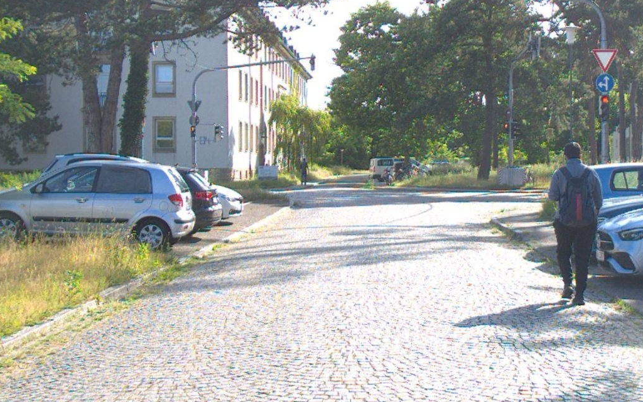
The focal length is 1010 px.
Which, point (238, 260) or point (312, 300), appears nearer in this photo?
point (312, 300)

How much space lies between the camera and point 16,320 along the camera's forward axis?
9.55 metres

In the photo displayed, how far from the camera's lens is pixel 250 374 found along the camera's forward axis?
7.45 m

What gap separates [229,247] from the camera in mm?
19528

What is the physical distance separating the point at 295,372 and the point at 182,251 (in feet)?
36.3

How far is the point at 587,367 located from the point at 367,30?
224 feet

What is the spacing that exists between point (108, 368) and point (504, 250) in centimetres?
1092

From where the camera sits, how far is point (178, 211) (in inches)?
699

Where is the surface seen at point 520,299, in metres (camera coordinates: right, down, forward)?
(2.25, 1.06, 11.37)

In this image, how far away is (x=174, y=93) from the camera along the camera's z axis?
66.9 m

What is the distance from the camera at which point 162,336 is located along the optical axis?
9.44m

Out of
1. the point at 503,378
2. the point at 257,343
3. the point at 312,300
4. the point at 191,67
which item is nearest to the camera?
the point at 503,378

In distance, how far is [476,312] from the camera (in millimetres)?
10346

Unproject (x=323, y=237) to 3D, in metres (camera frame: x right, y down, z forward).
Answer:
(0.04, 0.71, 20.68)

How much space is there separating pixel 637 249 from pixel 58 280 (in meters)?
7.14

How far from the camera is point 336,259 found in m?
16.0

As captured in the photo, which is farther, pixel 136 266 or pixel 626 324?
pixel 136 266

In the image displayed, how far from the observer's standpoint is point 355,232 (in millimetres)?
22234

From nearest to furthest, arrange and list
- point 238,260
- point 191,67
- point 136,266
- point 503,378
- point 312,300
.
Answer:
point 503,378 → point 312,300 → point 136,266 → point 238,260 → point 191,67

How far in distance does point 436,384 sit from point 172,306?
15.9 feet

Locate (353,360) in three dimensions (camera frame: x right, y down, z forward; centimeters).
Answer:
(25, 118, 788)

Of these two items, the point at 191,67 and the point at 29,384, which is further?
the point at 191,67

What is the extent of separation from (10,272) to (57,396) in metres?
7.04
